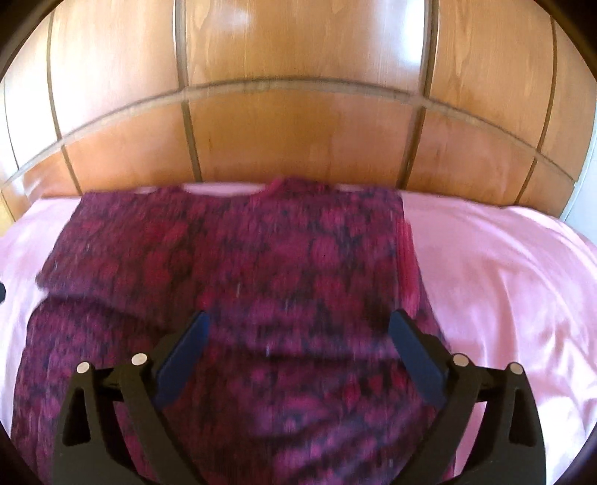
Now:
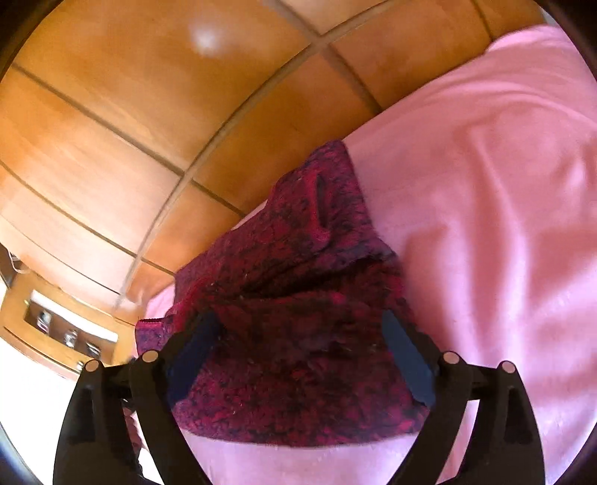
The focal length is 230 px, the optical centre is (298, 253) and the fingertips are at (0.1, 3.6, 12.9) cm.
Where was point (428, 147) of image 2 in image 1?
[462, 261]
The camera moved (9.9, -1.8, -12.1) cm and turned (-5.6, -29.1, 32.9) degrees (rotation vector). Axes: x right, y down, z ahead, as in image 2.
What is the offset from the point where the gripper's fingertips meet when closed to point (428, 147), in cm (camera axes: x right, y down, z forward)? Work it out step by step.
Match in image 1: (462, 261)
Lens distortion: too large to triangulate
Estimated depth ≈ 20.5 cm
Right of the camera ≈ 14.5 cm
Down from the camera ≈ -11.7 cm
From the fingertips = (right, down, depth) - fingertips = (14.5, -11.7, 20.5) - (0.1, 3.6, 12.9) = (14.4, -15.3, 7.6) cm
Would closing now pinch that exact spot? no
